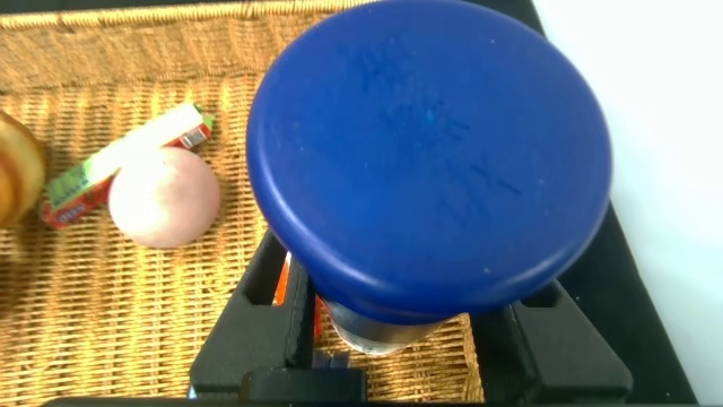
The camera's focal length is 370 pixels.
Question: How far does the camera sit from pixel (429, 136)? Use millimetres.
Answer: 68

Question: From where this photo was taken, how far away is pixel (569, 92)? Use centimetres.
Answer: 7.3

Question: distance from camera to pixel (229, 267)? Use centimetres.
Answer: 26.3

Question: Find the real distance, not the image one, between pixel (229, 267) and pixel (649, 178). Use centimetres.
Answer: 31.4

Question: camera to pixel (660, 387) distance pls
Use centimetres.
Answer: 24.5

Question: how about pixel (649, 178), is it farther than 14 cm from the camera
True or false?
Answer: true

